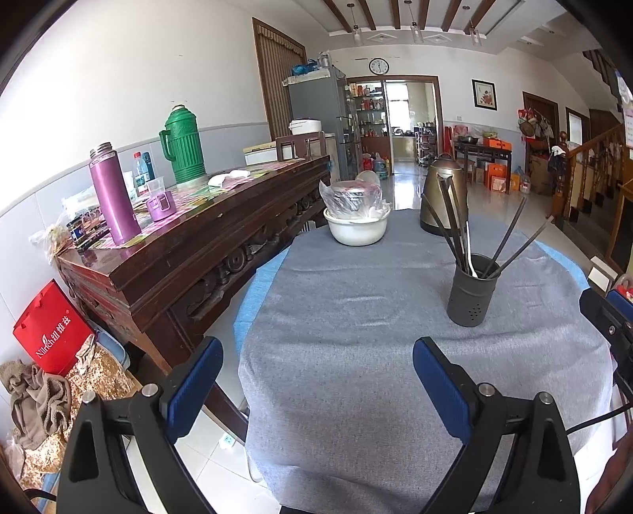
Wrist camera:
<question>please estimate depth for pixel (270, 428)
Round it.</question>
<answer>It's about 27 cm away.</answer>
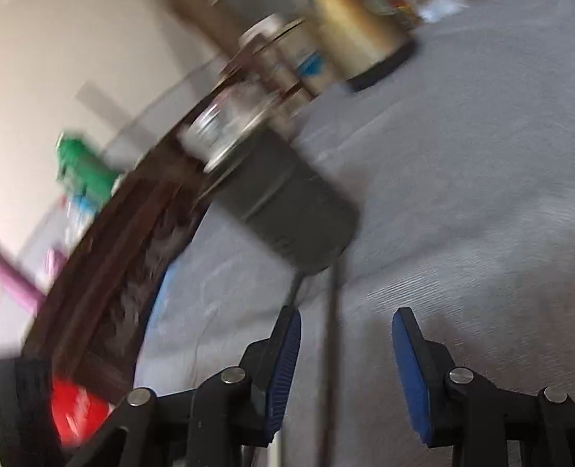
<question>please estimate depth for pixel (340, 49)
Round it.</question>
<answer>It's about 45 cm away.</answer>
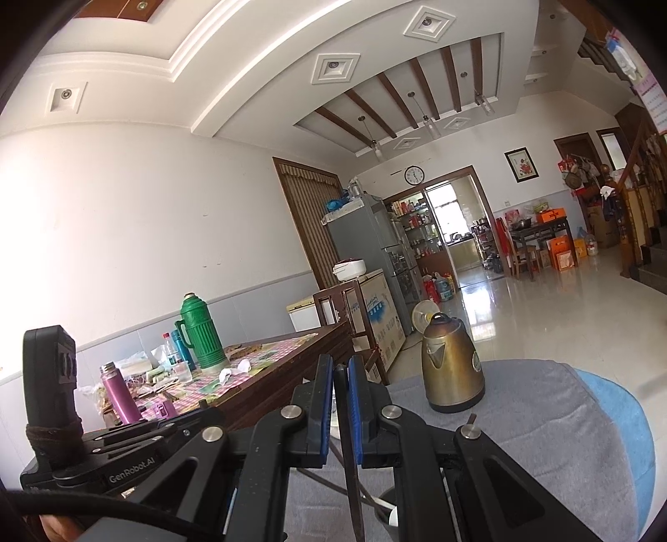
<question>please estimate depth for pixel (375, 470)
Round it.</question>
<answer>It's about 44 cm away.</answer>
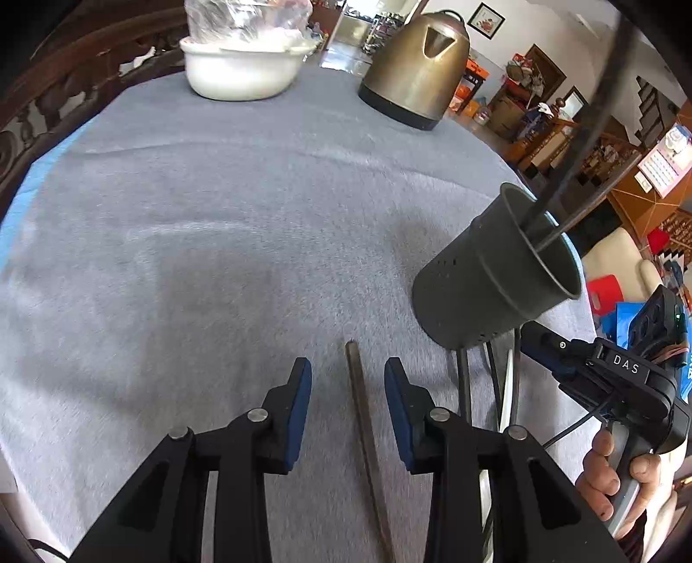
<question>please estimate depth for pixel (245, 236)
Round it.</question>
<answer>It's about 17 cm away.</answer>
